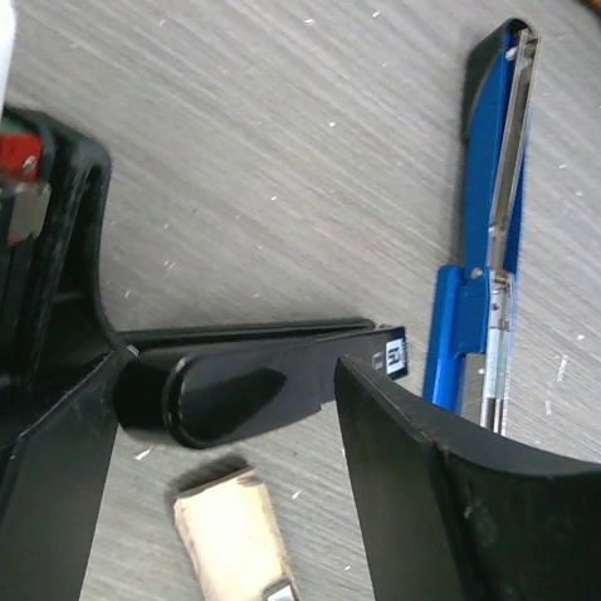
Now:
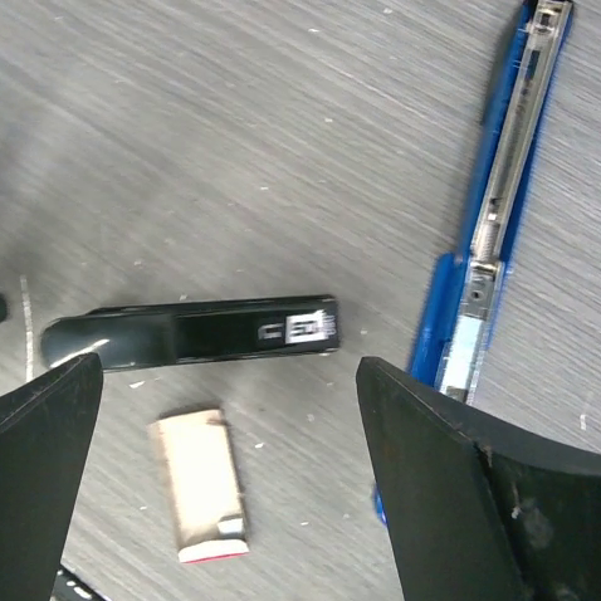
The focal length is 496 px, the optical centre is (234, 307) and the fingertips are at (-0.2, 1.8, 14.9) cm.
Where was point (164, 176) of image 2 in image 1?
[152, 180]
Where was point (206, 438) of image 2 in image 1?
[240, 500]
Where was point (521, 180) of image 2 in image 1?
[516, 196]
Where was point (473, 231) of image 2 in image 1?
[485, 245]
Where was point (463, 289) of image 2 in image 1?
[488, 303]
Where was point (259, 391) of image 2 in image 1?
[291, 433]
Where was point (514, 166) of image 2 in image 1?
[510, 184]
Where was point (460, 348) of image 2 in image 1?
[491, 360]
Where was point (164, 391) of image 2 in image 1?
[177, 455]
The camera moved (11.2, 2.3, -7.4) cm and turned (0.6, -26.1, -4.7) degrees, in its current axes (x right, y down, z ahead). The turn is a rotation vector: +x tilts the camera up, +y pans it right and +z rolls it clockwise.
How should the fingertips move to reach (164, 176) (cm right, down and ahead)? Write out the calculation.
In image 1: (152, 180)
Lens distortion: small
Without the rotation = (152, 180) rotated by (-0.6, 26.1, 4.7) degrees = (394, 184)
Disparity in x = 394 - 164 = 230 px
Pixels from centre = 394 - 234 = 160 px
Depth = (focal length * move right - pixels from centre * move ahead) / disparity = (496 * 11.2 - 160 * (-7.4)) / 230 = (5555.2 - (-1184)) / 230 = 6739.2 / 230 = 29.3 cm
Right of the camera = (x - centre x) * depth / focal length = (164 - 234) * 29.3 / 496 = -4.1 cm
Down from the camera = (y - centre y) * depth / focal length = (176 - 307) * 29.3 / 496 = -7.7 cm
From the fingertips = (right, down, depth) - fingertips = (-4.1, -7.7, 29.3) - (-0.2, 1.8, 14.9) = (-3.9, -9.5, 14.4) cm
Would closing now pinch that exact spot? no
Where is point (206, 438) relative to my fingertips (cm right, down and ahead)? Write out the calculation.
In image 1: (240, 500)
Lens distortion: small
Without the rotation = (240, 500) rotated by (-0.6, 26.1, 4.7) degrees = (465, 538)
Disparity in x = 465 - 206 = 259 px
Pixels from centre = 465 - 234 = 231 px
Depth = (focal length * move right - pixels from centre * move ahead) / disparity = (496 * 11.2 - 231 * (-7.4)) / 259 = (5555.2 - (-1709.4)) / 259 = 7264.6 / 259 = 28.0 cm
Right of the camera = (x - centre x) * depth / focal length = (206 - 234) * 28.0 / 496 = -1.6 cm
Down from the camera = (y - centre y) * depth / focal length = (438 - 307) * 28.0 / 496 = 7.4 cm
From the fingertips = (right, down, depth) - fingertips = (-1.6, 7.4, 28.0) - (-0.2, 1.8, 14.9) = (-1.4, 5.6, 13.1) cm
Would closing now pinch that exact spot? no
